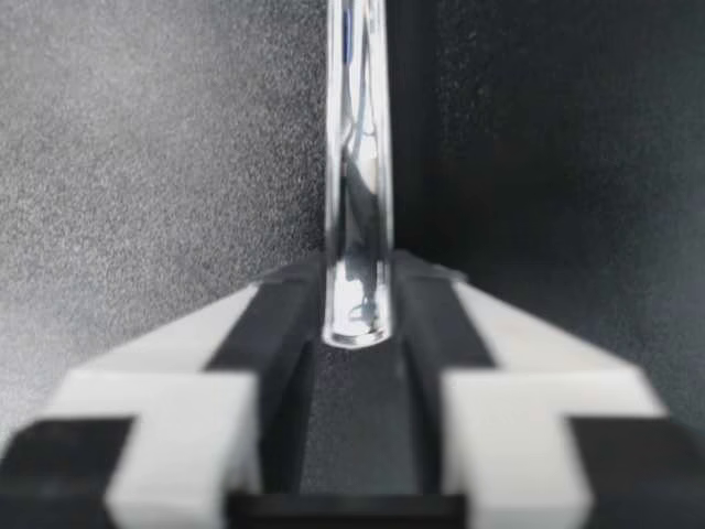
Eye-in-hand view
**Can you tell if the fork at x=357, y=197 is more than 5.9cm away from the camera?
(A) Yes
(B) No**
A

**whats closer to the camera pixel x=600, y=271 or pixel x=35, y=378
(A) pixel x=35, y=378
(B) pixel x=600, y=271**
B

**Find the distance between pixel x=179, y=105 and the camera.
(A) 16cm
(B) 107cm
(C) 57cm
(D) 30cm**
A

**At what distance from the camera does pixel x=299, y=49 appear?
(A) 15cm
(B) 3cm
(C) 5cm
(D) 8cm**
A

